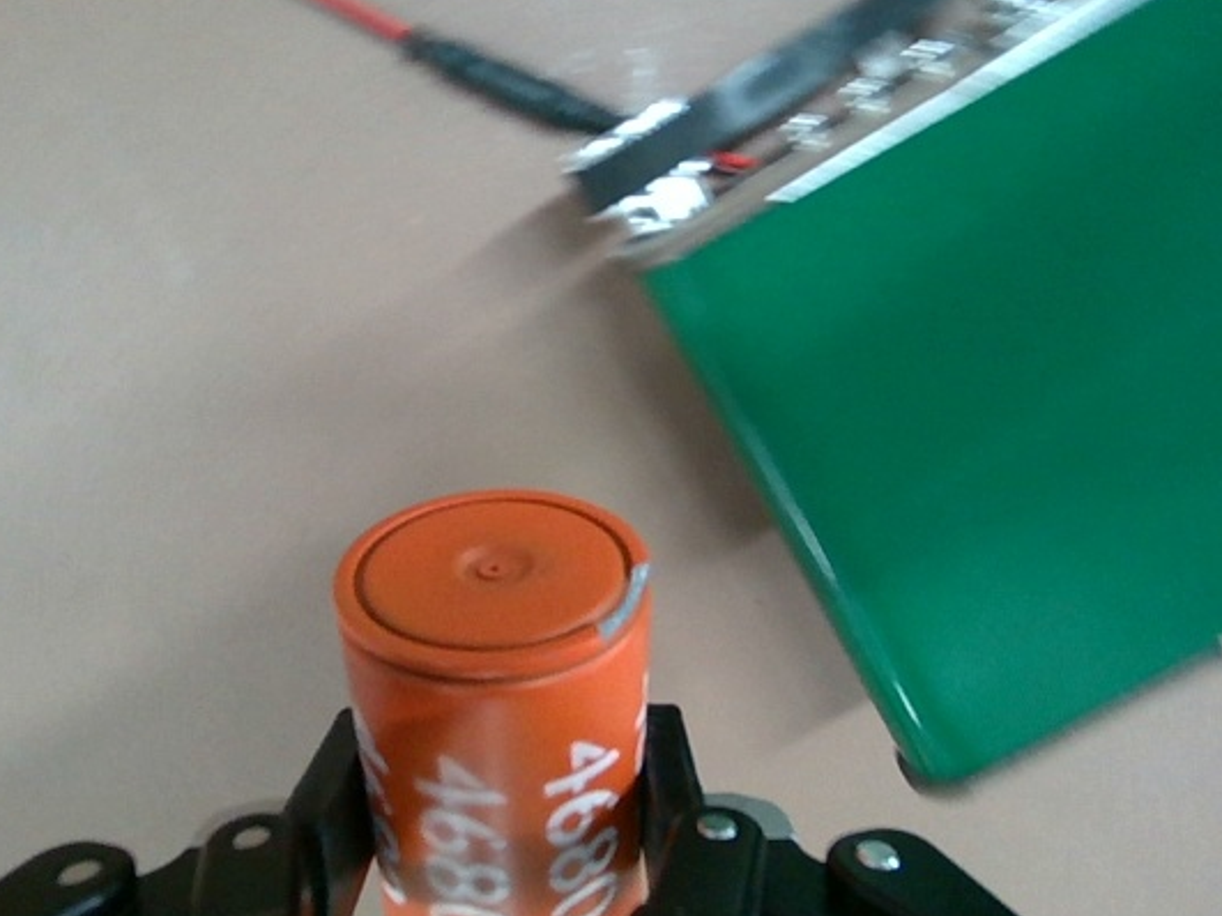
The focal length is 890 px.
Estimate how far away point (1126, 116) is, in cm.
17.9
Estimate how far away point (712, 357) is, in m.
0.188
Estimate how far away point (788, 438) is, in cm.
19.3
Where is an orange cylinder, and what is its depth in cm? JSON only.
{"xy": [495, 608], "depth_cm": 12.2}
